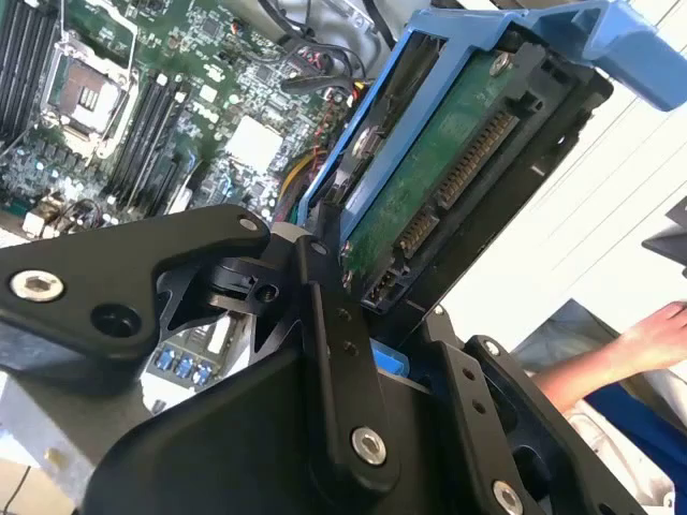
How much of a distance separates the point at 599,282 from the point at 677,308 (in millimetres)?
149

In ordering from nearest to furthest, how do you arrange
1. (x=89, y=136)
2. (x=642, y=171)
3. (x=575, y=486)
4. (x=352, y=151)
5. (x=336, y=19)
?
(x=575, y=486), (x=352, y=151), (x=336, y=19), (x=89, y=136), (x=642, y=171)

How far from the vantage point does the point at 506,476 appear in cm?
7.5

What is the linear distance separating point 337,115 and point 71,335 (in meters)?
0.401

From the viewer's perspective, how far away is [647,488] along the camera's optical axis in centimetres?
76.8

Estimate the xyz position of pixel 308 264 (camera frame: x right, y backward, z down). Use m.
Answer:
(-0.008, -0.108, 0.002)

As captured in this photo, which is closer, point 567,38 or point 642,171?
point 567,38

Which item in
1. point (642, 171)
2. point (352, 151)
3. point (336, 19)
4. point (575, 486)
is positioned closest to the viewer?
point (575, 486)

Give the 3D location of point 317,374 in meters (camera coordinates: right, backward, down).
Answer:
(-0.004, -0.076, 0.021)

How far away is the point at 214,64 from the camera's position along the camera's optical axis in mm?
408

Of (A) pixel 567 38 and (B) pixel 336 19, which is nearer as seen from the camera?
(A) pixel 567 38

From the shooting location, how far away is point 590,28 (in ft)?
0.266

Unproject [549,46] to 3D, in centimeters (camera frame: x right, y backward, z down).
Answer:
(4.5, -9.1, -4.5)

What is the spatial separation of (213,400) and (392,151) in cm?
9.2

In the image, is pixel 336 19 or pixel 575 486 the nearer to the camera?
pixel 575 486

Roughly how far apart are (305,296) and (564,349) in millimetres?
1069

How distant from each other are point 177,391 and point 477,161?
0.400 metres

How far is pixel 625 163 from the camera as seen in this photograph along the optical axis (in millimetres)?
488

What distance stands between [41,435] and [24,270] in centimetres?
2.5

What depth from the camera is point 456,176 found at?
102 millimetres

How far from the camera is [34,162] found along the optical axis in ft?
1.481

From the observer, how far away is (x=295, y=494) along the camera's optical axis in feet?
0.201

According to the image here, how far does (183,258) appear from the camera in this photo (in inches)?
3.39
